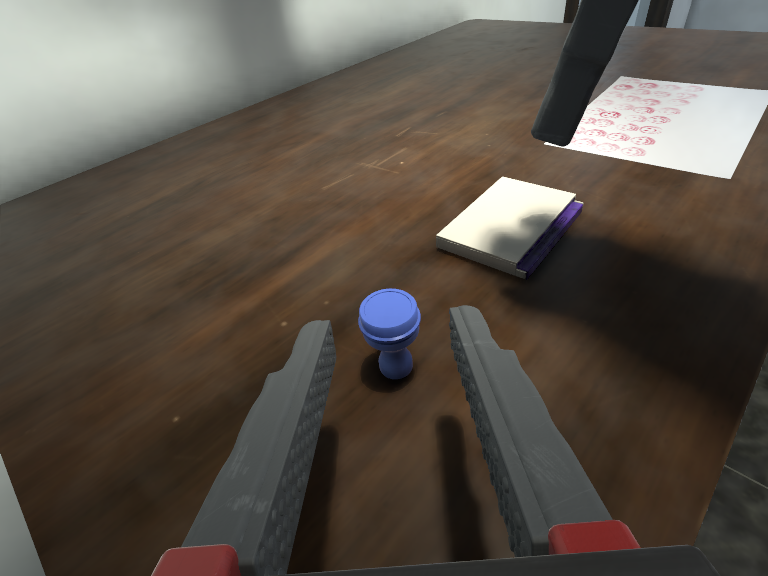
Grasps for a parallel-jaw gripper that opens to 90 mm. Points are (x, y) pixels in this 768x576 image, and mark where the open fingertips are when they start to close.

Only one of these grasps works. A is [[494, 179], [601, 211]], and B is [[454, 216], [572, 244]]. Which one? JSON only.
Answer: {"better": "B", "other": "slips"}

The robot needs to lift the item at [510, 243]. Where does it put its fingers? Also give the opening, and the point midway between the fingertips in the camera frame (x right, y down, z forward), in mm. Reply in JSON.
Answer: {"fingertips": [[458, 211], [574, 246]], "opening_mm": 89, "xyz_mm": [91, -43, 309]}

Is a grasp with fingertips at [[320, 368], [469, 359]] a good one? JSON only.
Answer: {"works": true}

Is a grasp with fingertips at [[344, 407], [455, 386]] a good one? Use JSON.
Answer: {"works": false, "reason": "slips"}

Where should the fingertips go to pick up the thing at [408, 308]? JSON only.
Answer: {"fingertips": [[343, 359], [444, 344]]}

